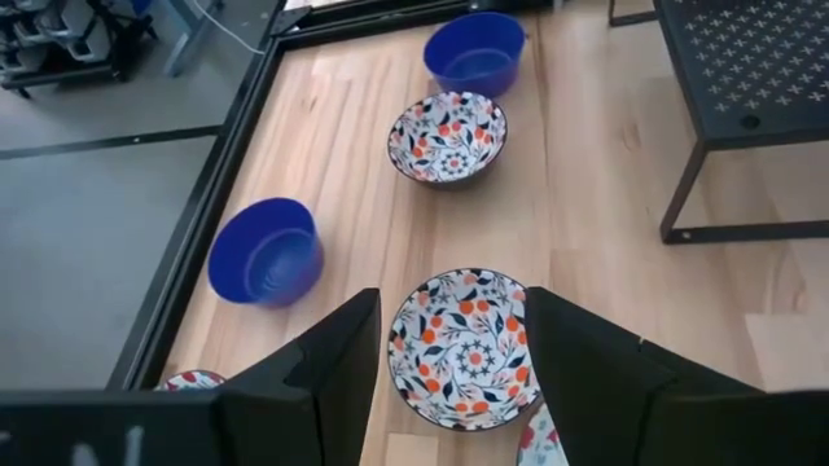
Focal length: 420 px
I'm aiming for the patterned bowl @ (539, 447): left or right from here? Tell me briefly.
Answer:
Right for the patterned bowl @ (539, 447).
I'm aiming for the round floral ceramic bowl @ (459, 351): left or right from here? Tell me briefly.
Answer:
Right for the round floral ceramic bowl @ (459, 351).
Please estimate how far the patterned bowl @ (539, 447) lies ahead of the gripper tips along its pointing axis. Tell me briefly.
Answer:
4.6 in ahead.
how far do the fingers have to go forward to get to the round floral ceramic bowl @ (459, 351)
Tell me briefly.
Answer:
The round floral ceramic bowl @ (459, 351) is 7.9 in ahead.
